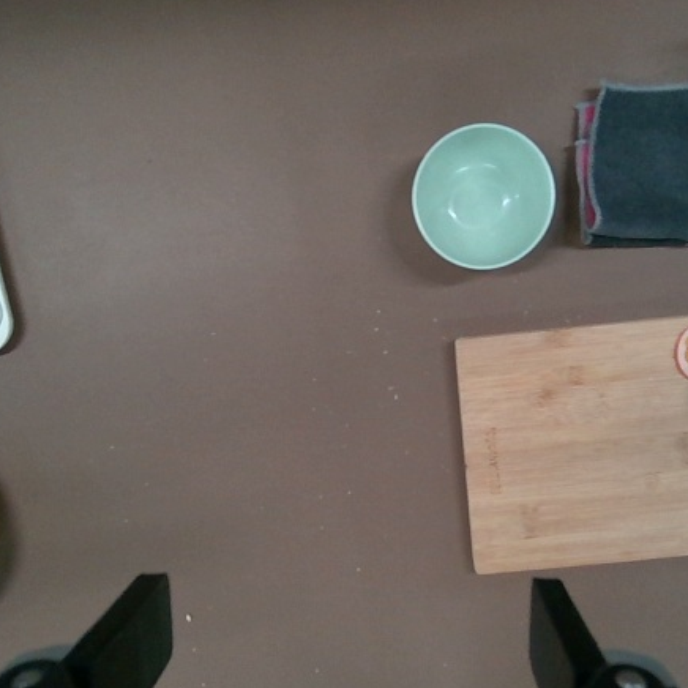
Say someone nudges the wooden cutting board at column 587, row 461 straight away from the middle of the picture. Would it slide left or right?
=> right
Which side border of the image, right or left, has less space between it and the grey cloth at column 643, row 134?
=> right
